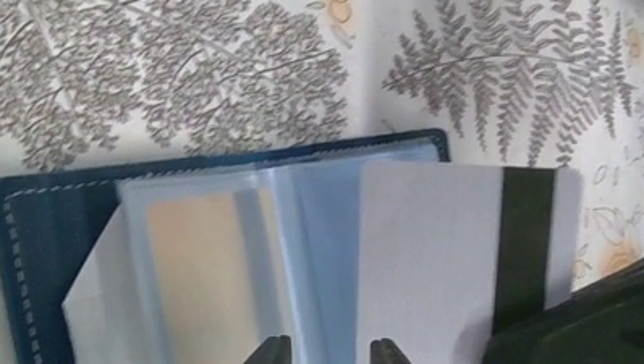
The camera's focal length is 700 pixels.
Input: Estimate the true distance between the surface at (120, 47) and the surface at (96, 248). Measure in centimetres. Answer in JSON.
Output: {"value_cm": 5.3}
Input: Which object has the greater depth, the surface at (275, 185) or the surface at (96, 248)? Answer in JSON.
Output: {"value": "surface at (275, 185)"}
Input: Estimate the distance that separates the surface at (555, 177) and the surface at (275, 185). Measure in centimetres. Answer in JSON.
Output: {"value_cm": 7.7}
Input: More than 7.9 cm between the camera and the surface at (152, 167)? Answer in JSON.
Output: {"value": true}
